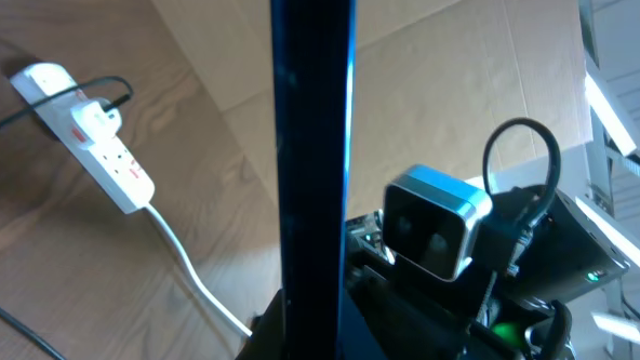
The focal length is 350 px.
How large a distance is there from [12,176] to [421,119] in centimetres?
76.4

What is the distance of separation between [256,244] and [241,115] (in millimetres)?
330

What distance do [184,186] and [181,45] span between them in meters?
0.377

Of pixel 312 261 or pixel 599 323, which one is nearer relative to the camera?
pixel 312 261

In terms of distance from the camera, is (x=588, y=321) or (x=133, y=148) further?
(x=588, y=321)

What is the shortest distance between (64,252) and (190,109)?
43.5 centimetres

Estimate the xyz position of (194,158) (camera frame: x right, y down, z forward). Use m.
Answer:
(-0.250, -0.043, 0.694)

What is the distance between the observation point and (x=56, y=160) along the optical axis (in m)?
0.412

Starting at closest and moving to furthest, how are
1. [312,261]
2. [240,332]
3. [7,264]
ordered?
[312,261], [7,264], [240,332]

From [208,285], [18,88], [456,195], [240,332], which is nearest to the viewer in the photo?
[456,195]

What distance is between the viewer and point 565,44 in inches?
28.83

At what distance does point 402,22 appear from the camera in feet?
2.477

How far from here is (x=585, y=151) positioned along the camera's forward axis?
3660 mm

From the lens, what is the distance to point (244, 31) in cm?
78.8

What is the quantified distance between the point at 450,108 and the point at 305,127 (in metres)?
0.855

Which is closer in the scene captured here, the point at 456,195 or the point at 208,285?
the point at 456,195

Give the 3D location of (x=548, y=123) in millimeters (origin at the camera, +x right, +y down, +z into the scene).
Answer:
(529, -130, 816)

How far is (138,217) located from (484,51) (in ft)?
2.460

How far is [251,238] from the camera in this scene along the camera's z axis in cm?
79.7

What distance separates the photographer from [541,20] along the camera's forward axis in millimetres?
718

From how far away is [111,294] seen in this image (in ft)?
1.364

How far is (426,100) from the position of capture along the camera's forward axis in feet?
2.718

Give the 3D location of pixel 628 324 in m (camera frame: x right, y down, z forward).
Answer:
(3.312, 1.557, 3.776)
